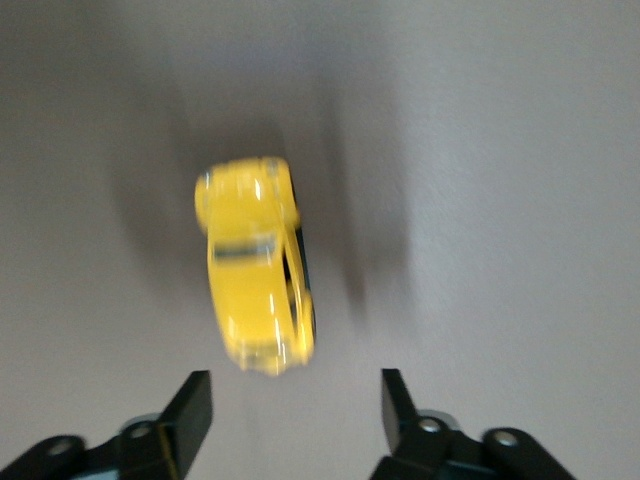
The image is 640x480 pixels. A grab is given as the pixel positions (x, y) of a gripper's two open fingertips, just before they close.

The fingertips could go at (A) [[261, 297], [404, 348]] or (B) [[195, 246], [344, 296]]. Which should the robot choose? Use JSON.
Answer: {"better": "B", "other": "finger_hits_object"}

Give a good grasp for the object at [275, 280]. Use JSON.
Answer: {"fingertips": [[204, 272], [327, 248]]}

